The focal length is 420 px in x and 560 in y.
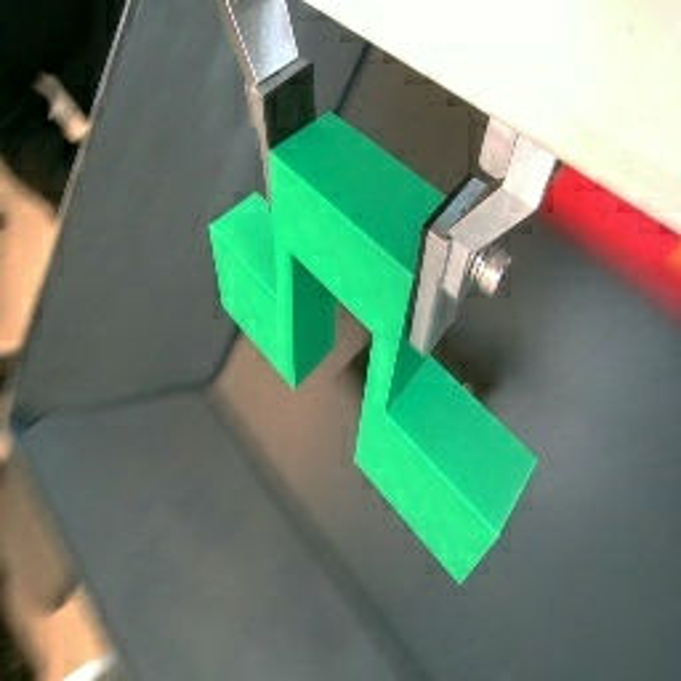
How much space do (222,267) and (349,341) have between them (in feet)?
0.831

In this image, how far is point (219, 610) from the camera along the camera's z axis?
1.421 ft

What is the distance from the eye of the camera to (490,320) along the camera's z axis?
0.391 metres

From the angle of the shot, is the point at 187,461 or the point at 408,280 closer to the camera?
the point at 408,280

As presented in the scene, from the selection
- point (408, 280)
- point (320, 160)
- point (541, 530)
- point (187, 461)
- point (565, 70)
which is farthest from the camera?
point (187, 461)

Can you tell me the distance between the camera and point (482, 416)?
168 mm

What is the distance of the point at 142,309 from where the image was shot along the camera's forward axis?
19.26 inches

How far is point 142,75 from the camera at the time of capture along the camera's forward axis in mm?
410

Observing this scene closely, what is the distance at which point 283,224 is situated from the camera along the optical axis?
16.0 centimetres

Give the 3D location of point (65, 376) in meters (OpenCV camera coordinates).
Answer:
(-0.323, 0.033, 0.496)

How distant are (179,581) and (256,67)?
1.397 ft

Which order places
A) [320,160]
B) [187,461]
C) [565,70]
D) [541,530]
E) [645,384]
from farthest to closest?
[187,461], [541,530], [645,384], [320,160], [565,70]

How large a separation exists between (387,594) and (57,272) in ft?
1.449

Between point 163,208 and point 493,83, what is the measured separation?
0.449 meters

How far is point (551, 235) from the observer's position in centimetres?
36.7

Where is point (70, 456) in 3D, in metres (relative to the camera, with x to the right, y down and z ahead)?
(-0.312, 0.104, 0.488)

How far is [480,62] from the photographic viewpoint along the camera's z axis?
6.9 cm

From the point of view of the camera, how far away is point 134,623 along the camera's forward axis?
0.420m

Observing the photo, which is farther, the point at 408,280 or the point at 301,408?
the point at 301,408

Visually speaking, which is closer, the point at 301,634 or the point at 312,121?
the point at 312,121

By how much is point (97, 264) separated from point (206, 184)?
5.46 inches

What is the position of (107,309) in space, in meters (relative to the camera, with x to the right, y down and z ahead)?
(-0.262, -0.026, 0.479)

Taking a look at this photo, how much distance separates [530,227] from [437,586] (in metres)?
0.277
